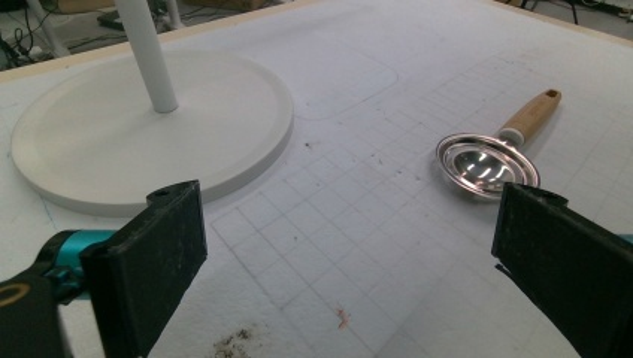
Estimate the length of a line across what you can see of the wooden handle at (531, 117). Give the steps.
True size ≈ 2.4 cm
Edge pixels: (521, 107), (541, 127)
Size in the image = √((541 − 521)² + (127 − 107)²) = 28 px
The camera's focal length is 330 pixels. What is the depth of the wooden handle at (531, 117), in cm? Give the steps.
Distance = focal length × true size / size in the image = 330 × 2.4 / 28 = 28.3 cm
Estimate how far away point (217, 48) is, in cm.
36.9
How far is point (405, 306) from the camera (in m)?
0.171
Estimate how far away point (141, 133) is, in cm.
24.2
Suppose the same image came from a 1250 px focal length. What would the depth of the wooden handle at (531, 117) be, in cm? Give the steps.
Distance = focal length × true size / size in the image = 1250 × 2.4 / 28 = 107.1 cm
